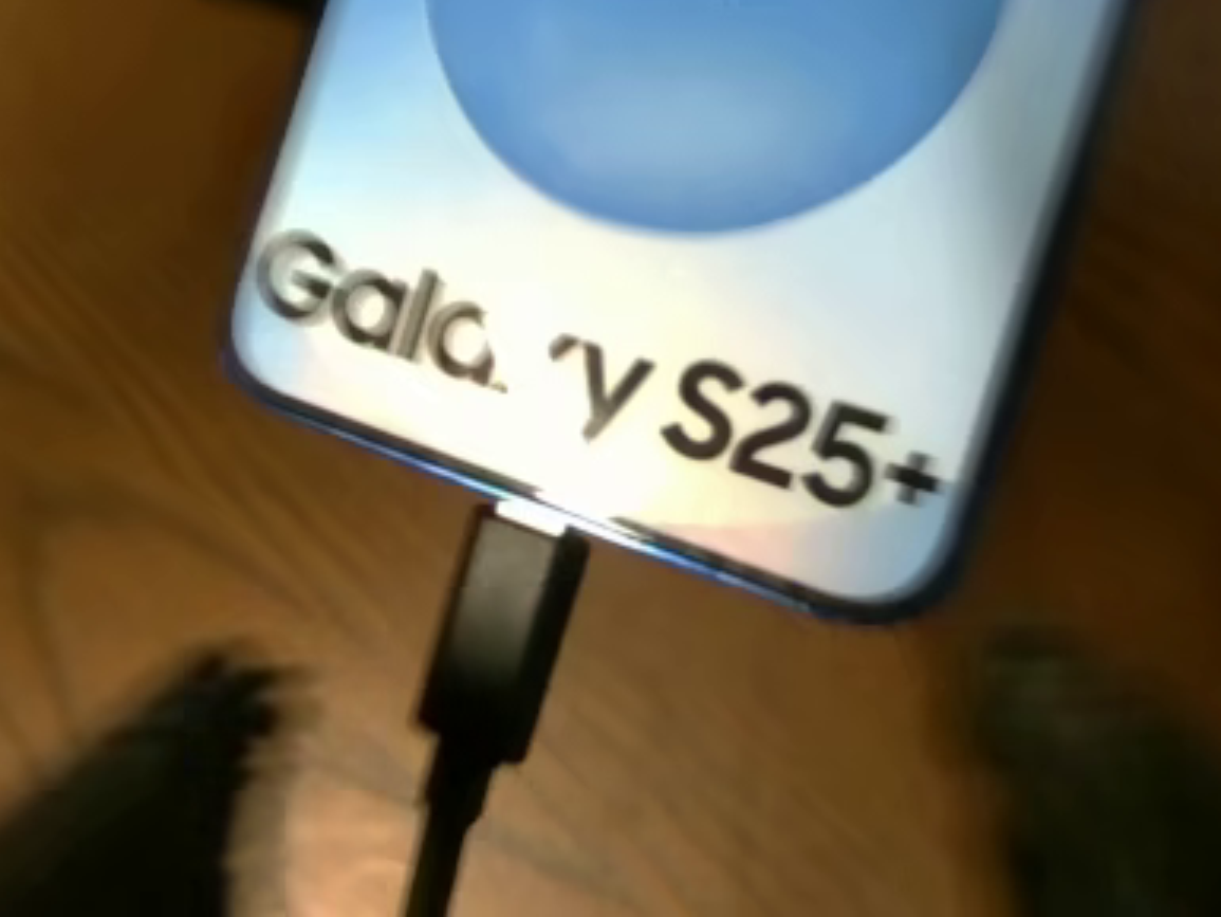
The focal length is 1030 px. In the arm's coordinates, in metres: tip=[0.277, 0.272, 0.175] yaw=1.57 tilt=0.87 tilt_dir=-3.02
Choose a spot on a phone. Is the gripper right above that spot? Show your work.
Phone: pixel (670, 191)
Spot straight below the gripper: (685, 777)
Offset right in the picture: about 0.012 m
Offset up in the picture: about 0.041 m
Picture right, in the arm's axes = (cos(yaw), sin(yaw)) = (cos(1.57), sin(1.57)) = (0.001, 1.000)
Picture up, in the arm's axes = (-sin(yaw), cos(yaw)) = (-1.000, 0.001)
Move = offset right * picture right + offset up * picture up = 0.012 * (0.001, 1.000) + 0.041 * (-1.000, 0.001) = (-0.041, 0.012) m
New position = tip + move = (0.277, 0.272) + (-0.041, 0.012) = (0.236, 0.284) m
Length of the move = sqrt((-0.041)^2 + 0.012^2) = 0.043 m
Lined up (within 0.02 m)? 0.043 >= 0.02, so no
